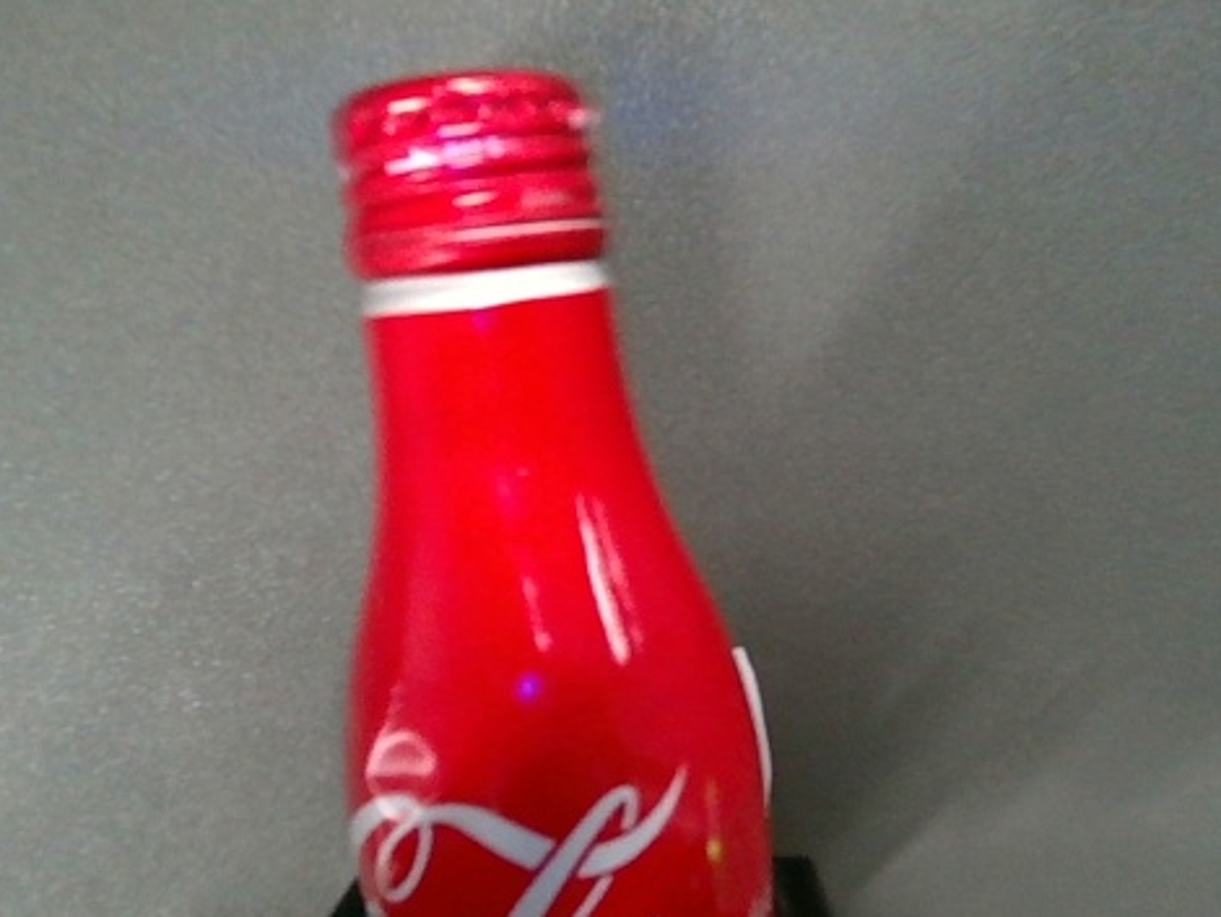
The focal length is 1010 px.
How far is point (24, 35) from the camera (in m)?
0.125
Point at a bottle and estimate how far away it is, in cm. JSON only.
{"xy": [557, 741], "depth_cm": 10.8}
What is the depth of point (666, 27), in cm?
12.9
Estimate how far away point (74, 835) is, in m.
0.154
